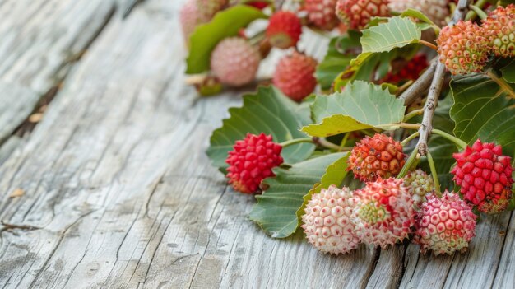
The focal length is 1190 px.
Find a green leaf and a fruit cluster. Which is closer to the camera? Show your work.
Green leaf: at (262, 121), depth ≈ 48.8 cm
Fruit cluster: at (387, 195), depth ≈ 38.6 cm
Depths: 38.6 < 48.8
Closer: fruit cluster
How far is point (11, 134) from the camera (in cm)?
53.9
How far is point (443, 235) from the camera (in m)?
0.393
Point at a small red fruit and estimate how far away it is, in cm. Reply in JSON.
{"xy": [484, 176], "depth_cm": 39.4}
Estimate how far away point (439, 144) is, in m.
0.443
